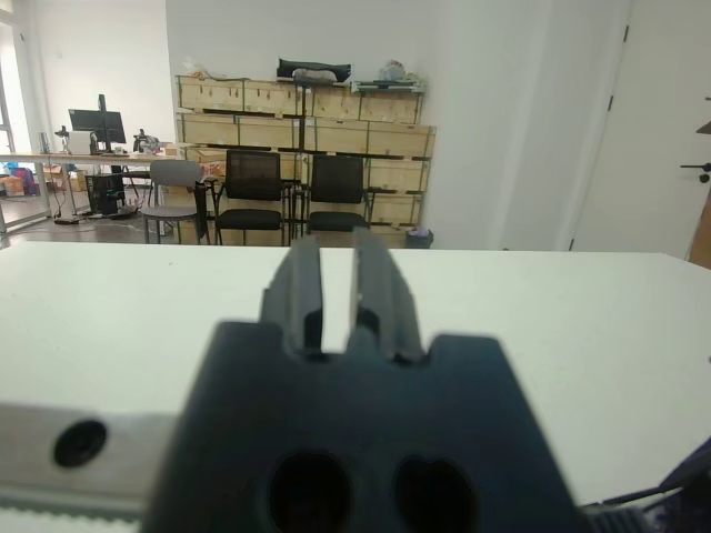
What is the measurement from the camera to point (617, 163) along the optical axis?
2.09 metres

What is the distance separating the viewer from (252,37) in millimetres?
2651

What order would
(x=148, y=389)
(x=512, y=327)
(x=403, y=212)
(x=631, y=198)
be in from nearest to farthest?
(x=148, y=389) → (x=512, y=327) → (x=631, y=198) → (x=403, y=212)

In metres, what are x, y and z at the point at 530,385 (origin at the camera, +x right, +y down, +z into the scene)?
(0.181, 0.110, 0.305)

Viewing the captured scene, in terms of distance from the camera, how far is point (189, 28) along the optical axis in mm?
2607

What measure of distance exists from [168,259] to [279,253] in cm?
19.0

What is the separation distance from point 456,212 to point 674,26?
1658 mm

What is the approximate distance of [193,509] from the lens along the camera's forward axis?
39mm

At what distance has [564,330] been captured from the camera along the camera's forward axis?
16.03 inches

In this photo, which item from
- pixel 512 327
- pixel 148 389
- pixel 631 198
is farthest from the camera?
pixel 631 198

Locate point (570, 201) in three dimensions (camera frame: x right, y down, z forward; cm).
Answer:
(174.1, -49.5, 242.7)

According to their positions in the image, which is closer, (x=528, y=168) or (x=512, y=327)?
(x=512, y=327)

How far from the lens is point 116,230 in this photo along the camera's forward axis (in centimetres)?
345.1

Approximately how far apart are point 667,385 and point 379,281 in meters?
0.40

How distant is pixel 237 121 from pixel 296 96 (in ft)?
1.78

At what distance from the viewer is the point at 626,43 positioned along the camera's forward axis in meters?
2.01

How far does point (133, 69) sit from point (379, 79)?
9.729ft

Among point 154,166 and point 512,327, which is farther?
point 154,166

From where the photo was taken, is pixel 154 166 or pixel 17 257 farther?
pixel 154 166

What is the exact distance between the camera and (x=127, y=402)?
0.26 metres

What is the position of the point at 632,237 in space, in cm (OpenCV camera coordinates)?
(181.1, -19.0, 197.6)

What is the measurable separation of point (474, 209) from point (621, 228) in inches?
38.47

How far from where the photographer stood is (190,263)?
54.7cm
